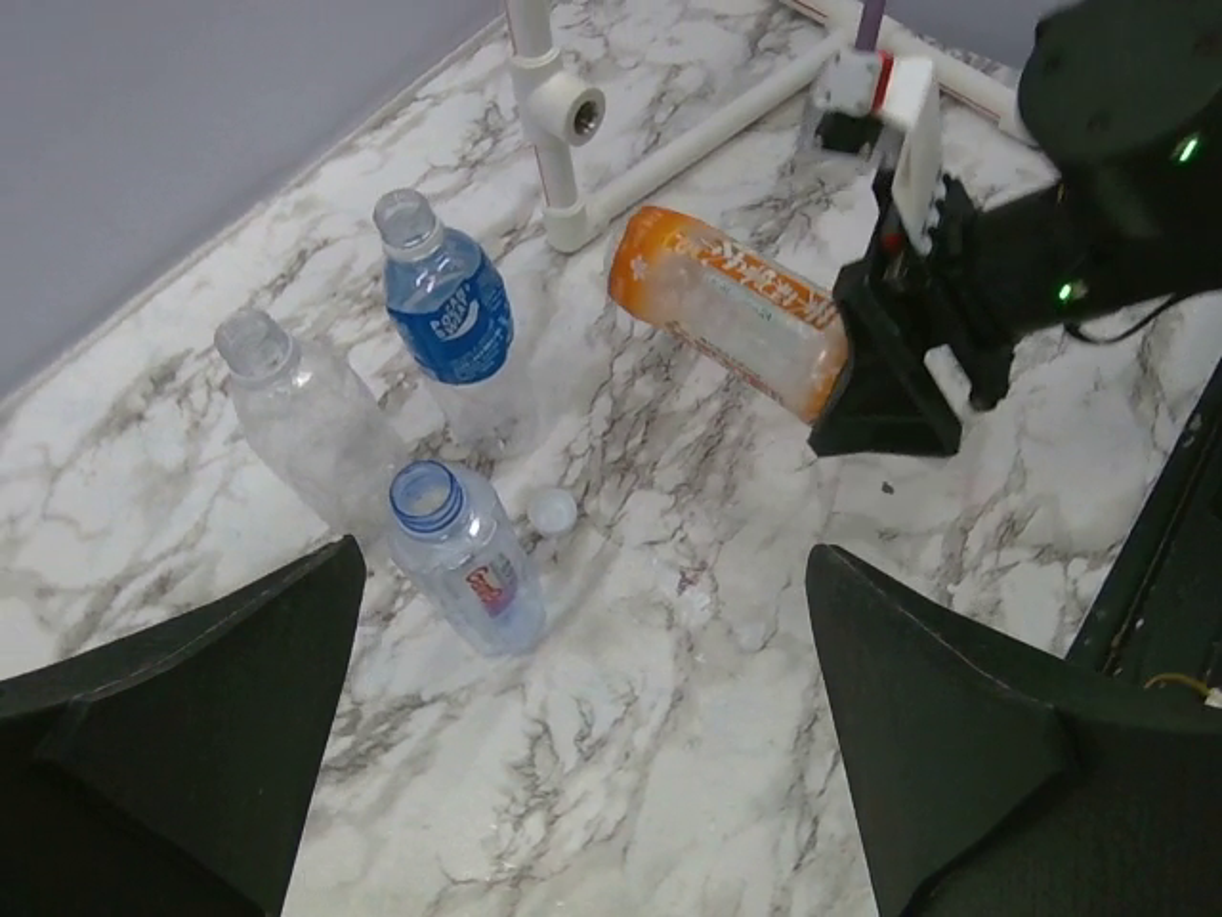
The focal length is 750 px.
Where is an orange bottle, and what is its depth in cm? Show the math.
Location: (684, 277)
Edge pixels: (703, 352), (761, 258)
Span in the image = sqrt((761 - 703)^2 + (352 - 258)^2) = 110 px
Physical span: about 6.0 cm
Depth = focal length * physical span / span in the image = 750 * 6.0 / 110 = 40.9 cm
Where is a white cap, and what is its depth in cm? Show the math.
Location: (554, 507)
Edge pixels: (541, 489), (563, 532)
Span in the image = sqrt((563 - 541)^2 + (532 - 489)^2) = 48 px
Physical span: about 3.2 cm
Depth = focal length * physical span / span in the image = 750 * 3.2 / 48 = 50.0 cm
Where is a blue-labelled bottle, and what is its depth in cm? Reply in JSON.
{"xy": [447, 300], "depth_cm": 38.6}
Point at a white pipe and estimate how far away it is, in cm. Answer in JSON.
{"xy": [732, 119], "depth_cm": 65.4}
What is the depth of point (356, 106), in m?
0.70
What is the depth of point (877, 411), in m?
0.36
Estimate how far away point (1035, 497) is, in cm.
49.3
